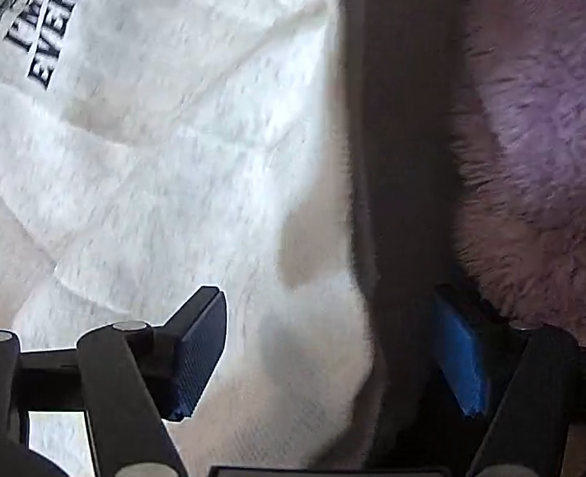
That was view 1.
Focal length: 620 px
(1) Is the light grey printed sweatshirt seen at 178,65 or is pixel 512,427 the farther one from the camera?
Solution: The light grey printed sweatshirt seen at 178,65 is further away.
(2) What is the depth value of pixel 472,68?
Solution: That's 6.5 in.
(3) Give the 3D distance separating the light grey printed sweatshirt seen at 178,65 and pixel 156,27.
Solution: It comes to 0.9 in.
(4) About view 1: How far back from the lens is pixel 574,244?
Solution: Maybe 5.6 in.
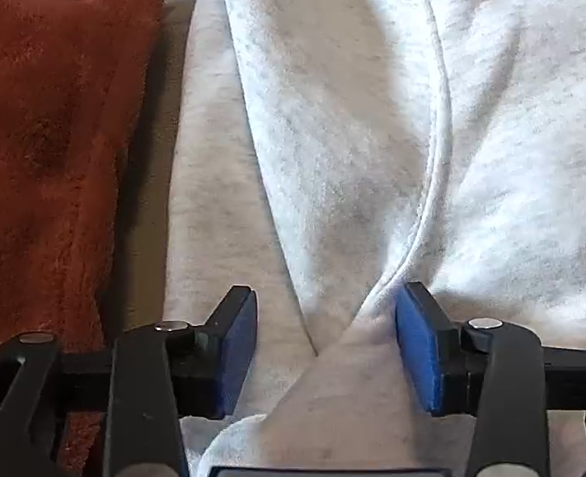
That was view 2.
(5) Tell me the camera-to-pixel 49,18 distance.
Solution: Close to 8.7 in.
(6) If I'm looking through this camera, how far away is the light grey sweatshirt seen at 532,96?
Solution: 7.2 in.
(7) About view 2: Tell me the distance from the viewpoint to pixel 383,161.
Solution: Looks like 7.4 in.
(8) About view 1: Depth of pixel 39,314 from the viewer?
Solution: I'd say 9.4 in.
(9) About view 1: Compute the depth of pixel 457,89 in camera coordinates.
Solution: Approximately 6.7 in.
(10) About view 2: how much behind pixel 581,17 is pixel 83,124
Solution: 1.2 in more distance.
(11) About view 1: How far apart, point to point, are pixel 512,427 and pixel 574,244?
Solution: My estimate is 3.2 in.
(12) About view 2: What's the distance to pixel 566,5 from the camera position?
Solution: About 7.5 in from the camera.
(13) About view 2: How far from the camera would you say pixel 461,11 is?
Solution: Depth: 8.1 in.
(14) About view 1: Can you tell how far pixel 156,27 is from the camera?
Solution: Pixel 156,27 sits about 10.4 in away.
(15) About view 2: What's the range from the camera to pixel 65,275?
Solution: Approximately 7.2 in.
